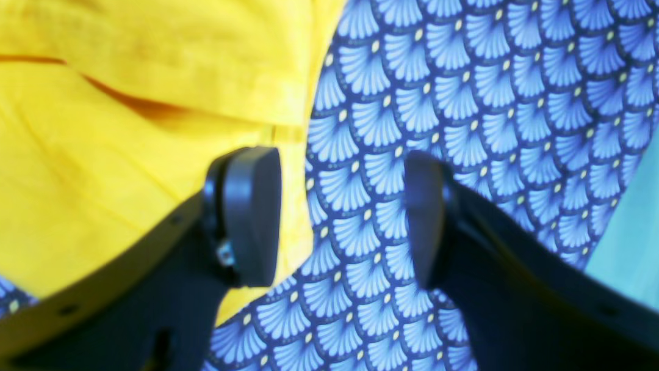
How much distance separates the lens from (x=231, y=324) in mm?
179

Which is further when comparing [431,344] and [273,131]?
[431,344]

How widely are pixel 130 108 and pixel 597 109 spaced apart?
0.902 feet

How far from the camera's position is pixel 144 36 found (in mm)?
142

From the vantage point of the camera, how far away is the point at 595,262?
0.267 meters

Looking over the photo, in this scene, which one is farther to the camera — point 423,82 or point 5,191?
point 423,82

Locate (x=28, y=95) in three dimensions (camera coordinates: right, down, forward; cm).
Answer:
(-11.9, -3.5, 13.6)

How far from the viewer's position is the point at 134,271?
66mm

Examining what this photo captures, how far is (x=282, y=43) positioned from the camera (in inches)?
6.19

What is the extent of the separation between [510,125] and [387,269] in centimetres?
12.0

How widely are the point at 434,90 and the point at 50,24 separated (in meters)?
0.179

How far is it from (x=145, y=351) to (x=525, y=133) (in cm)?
22.8

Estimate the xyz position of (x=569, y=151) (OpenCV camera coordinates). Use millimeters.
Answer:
(162, -23, 220)

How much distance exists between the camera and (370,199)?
0.193 metres

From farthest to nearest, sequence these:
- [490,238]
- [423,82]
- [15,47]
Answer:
1. [423,82]
2. [15,47]
3. [490,238]

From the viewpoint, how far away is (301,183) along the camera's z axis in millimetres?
177

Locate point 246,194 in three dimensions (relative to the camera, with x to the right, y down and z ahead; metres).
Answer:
(-0.021, 0.002, 0.085)

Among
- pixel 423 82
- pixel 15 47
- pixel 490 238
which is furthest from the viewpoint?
pixel 423 82

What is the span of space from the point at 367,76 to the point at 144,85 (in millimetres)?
106

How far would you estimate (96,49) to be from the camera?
5.44 inches

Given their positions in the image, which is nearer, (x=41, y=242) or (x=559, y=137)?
(x=41, y=242)

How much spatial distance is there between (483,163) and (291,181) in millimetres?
122

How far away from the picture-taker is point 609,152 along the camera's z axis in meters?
0.225
